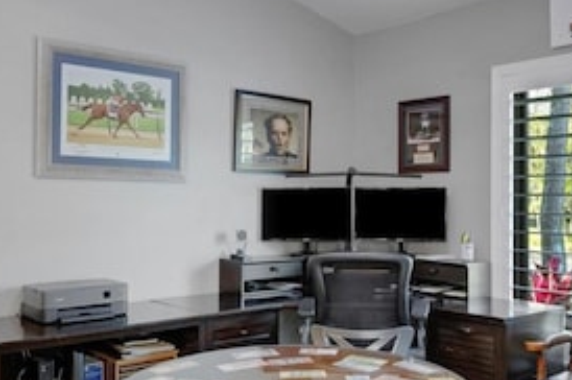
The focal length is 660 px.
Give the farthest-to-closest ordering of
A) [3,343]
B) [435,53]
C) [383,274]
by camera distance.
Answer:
[435,53] → [383,274] → [3,343]

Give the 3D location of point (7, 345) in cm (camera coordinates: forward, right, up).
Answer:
(276, -114, -64)

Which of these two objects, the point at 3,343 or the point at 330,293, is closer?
the point at 3,343

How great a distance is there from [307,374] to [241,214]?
2.06 m

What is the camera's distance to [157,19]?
12.7ft

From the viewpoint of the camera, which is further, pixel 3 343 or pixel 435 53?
pixel 435 53

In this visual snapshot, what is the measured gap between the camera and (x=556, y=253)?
3.74 metres

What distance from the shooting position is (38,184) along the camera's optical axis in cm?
341

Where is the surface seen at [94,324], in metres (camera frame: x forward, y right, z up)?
(3.08, -0.88, -0.62)

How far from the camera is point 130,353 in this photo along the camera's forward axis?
319 cm

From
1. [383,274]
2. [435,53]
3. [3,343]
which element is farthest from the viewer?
[435,53]

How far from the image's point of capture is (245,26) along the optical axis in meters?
4.29

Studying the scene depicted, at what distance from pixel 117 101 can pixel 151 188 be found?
20.9 inches

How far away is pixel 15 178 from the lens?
3.33 metres

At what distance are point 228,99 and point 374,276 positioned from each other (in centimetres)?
155

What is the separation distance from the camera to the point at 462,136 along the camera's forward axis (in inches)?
166

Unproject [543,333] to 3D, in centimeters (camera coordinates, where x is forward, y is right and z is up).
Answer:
(348, 137, -76)

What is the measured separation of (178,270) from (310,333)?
3.09 feet

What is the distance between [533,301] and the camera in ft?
12.5

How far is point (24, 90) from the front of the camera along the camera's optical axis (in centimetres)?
336

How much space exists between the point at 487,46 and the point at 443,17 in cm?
41

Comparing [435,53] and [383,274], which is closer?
[383,274]

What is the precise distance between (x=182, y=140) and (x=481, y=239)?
1921 millimetres
